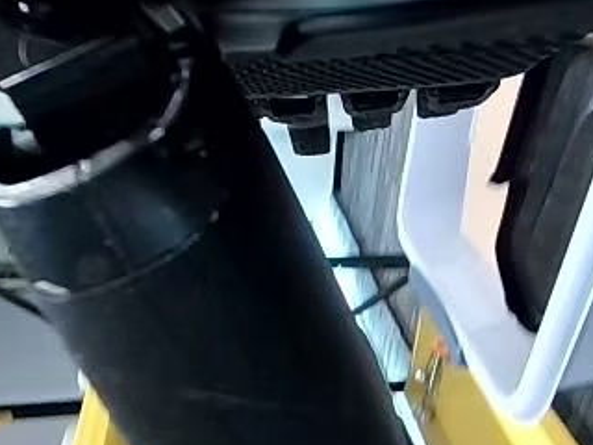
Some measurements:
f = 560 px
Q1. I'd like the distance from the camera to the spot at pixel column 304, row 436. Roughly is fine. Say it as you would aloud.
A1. Three inches

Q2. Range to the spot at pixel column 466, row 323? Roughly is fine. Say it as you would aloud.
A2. Twenty-six inches

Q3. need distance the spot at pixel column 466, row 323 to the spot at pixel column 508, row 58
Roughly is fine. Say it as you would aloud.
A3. Twenty-five inches

